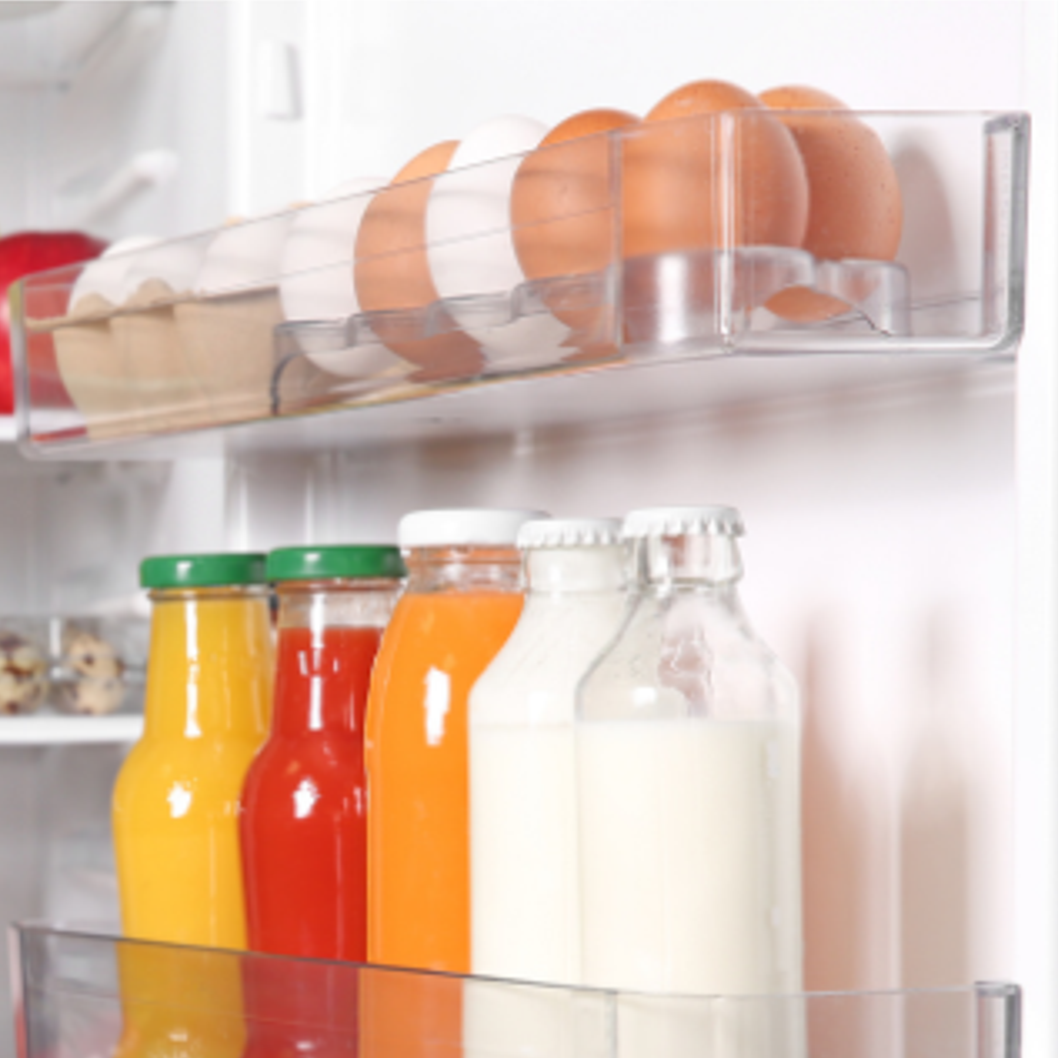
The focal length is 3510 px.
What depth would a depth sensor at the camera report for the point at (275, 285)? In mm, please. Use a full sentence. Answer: Relative to the camera, the point at (275, 285) sits at a depth of 1187 mm.
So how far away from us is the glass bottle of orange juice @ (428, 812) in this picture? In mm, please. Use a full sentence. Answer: The camera sees the glass bottle of orange juice @ (428, 812) at a depth of 1127 mm.
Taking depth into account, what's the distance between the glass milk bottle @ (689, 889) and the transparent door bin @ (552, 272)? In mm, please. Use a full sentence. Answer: The straight-line distance between the glass milk bottle @ (689, 889) and the transparent door bin @ (552, 272) is 194 mm.
